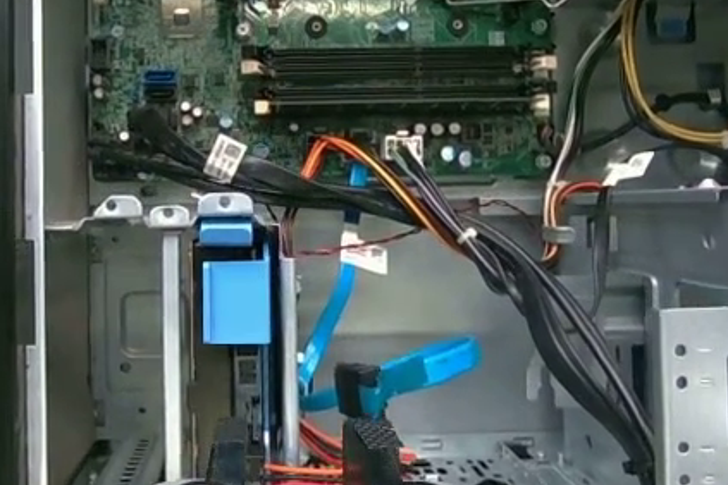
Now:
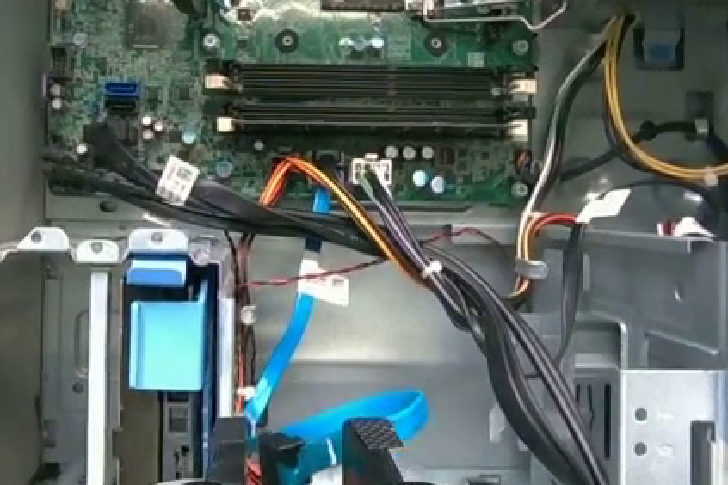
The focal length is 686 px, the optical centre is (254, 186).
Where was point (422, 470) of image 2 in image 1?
[456, 436]
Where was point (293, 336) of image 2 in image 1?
[337, 303]
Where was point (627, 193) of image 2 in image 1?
[650, 156]
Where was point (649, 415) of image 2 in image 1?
[688, 350]
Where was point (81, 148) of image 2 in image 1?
[123, 135]
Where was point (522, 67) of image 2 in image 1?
[541, 45]
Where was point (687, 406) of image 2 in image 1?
[723, 341]
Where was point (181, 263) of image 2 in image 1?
[248, 225]
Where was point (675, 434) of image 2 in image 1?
[713, 367]
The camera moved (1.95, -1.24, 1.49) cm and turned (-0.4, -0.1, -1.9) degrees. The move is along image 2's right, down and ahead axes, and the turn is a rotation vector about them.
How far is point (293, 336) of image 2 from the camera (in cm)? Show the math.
Match in image 1: (337, 303)
Lens distortion: small
With the camera's turn undone = (337, 303) rotated by (0.4, 0.1, 1.9) degrees = (334, 301)
Parallax in x = 334 - 293 = 41 px
Pixels from centre = 334 - 254 = 80 px
Depth = (focal length · move right - pixels from centre · move ahead) / parallax = (686 · 1.95 - 80 · 1.49) / 41 = (1337.7 - 119.2) / 41 = 1218.5 / 41 = 29.7 cm
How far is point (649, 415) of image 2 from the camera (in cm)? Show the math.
Match in image 1: (688, 350)
Lens distortion: small
With the camera's turn undone = (688, 350) rotated by (0.4, 0.1, 1.9) degrees = (683, 359)
Parallax in y = 359 - 415 = -56 px
Pixels from centre = 359 - 186 = 173 px
Depth = (focal length · move down - pixels from centre · move ahead) / parallax = (686 · (-1.24) - 173 · 1.49) / (-56) = (-850.64 - 257.77) / (-56) = -1108.41 / (-56) = 19.8 cm
